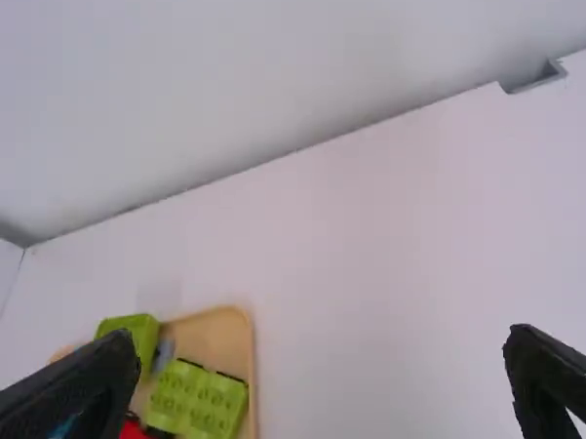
How far do I shift left or right to line up with the green box-shaped block @ 141,326?
a) 0.18m right
b) 0.18m left

b

Along the line the hand is pointing, how far ahead of the fingertips does the green box-shaped block @ 141,326 lie?
a) 0.53m
b) 0.34m
c) 0.22m

c

